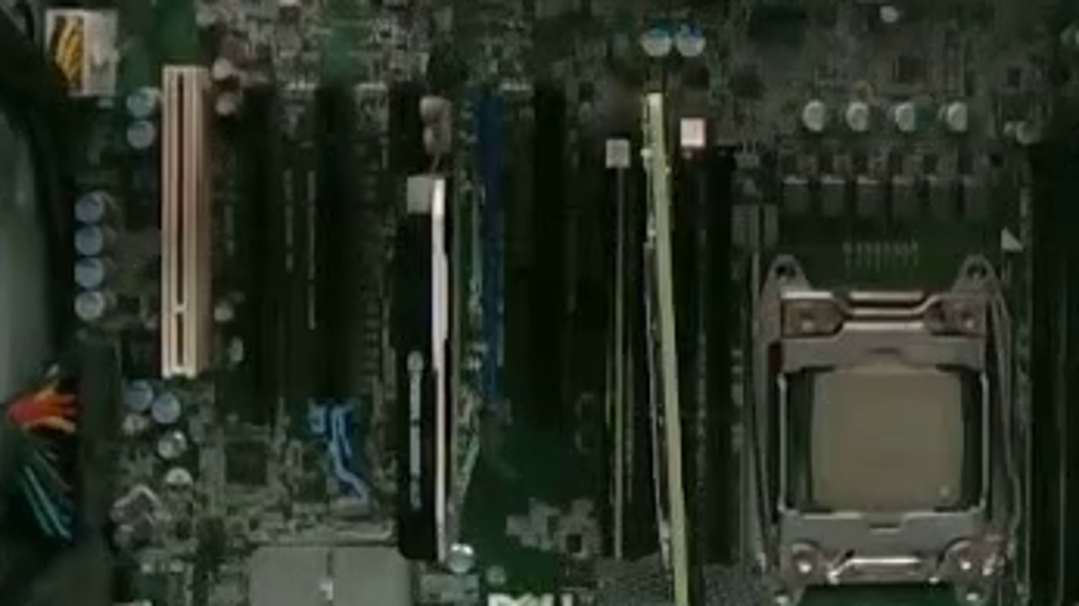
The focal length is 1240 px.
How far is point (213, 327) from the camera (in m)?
0.348
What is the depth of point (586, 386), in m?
0.354
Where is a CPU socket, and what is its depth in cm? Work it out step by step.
Position in the image: (878, 396)
Edges: (883, 293), (883, 582)
Span in the image = 582 - 293 = 289 px
Actual span ~ 8.3 cm
Depth = focal length * actual span / span in the image = 1240 * 8.3 / 289 = 35.6 cm
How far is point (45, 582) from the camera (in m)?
0.291
